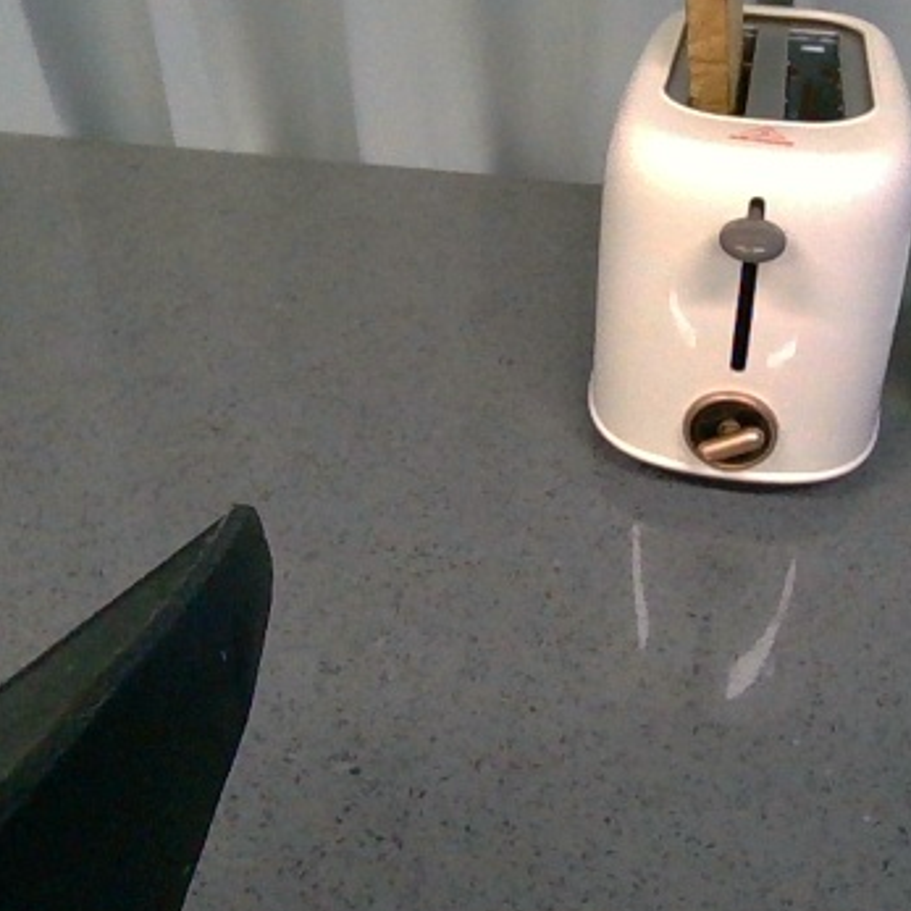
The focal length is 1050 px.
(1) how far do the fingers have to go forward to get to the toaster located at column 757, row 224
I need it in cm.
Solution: 26.5 centimeters
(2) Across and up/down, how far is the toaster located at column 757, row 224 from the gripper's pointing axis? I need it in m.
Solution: 0.053 meters right; 0.085 meters down
